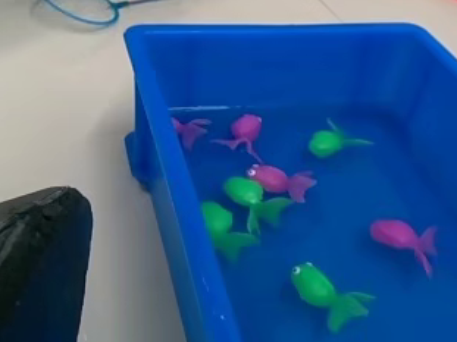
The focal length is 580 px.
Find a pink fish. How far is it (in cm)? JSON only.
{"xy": [391, 232], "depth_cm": 31.1}
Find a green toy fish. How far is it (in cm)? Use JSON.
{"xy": [244, 193], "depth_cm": 31.8}
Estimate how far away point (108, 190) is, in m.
0.333
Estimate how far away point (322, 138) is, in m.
0.366
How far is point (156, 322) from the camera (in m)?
0.267
